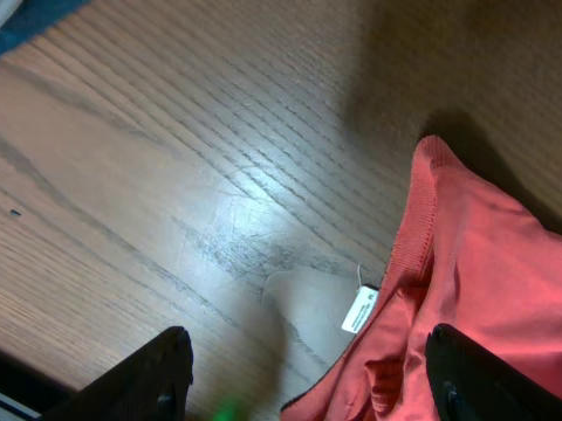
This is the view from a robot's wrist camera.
Does the white tag lie on the left-hand or right-hand side of the gripper? Tell me briefly. -> The white tag? right.
I need the approach-axis distance from the fingertips to the cloth at [487, 275]. Tell me briefly. -> 0.091m along the approach axis.
Depth reading at the white tag? Tell me briefly. -> Somewhere near 0.217m.
